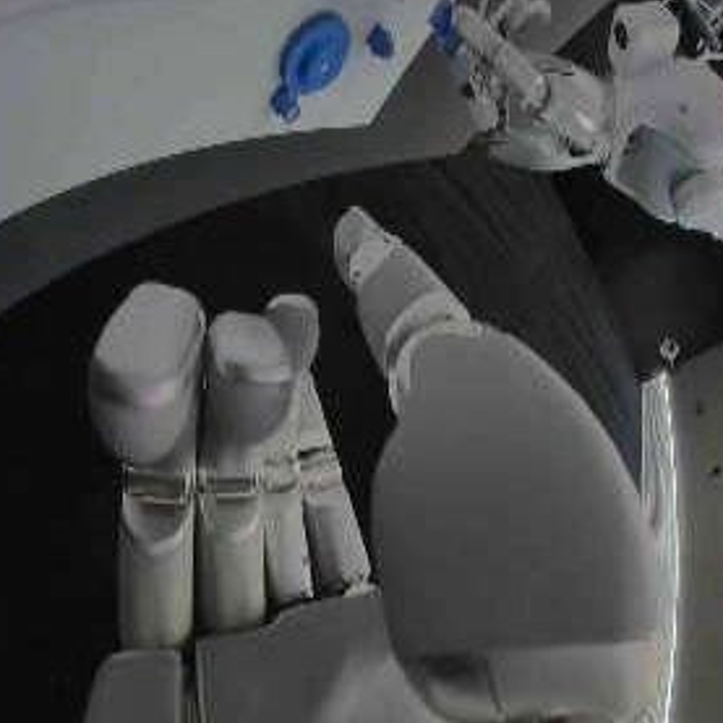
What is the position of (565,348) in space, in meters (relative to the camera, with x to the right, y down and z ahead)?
(0.965, -0.061, 1.492)

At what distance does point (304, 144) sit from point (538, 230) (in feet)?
6.000

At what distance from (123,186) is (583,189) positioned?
9.445 ft

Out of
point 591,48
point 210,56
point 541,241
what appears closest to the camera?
point 210,56

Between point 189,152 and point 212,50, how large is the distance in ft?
0.274

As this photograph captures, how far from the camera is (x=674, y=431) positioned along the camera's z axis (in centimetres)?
158.5

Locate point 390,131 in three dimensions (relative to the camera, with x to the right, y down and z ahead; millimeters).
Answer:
(39, -262, 459)

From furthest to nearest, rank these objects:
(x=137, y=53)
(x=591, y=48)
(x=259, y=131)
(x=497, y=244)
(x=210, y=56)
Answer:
(x=497, y=244)
(x=591, y=48)
(x=259, y=131)
(x=210, y=56)
(x=137, y=53)

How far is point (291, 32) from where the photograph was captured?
0.683 ft

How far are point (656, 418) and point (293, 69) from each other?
8.445 ft

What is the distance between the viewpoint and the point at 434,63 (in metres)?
0.367

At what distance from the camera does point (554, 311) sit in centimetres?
155.3

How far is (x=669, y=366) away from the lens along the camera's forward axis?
1.978m

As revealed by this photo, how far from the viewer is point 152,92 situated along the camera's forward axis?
0.565ft

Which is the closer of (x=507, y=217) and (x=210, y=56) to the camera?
(x=210, y=56)

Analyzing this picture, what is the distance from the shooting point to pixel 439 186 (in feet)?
4.274

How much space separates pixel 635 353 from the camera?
7.150 ft

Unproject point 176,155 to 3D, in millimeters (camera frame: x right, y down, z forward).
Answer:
(-146, -131, 238)

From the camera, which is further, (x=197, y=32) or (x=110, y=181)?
(x=110, y=181)

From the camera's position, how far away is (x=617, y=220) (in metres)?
2.089

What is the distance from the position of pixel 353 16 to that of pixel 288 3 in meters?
0.068

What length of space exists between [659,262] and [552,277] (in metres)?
1.168

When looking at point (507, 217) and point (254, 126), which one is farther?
point (507, 217)
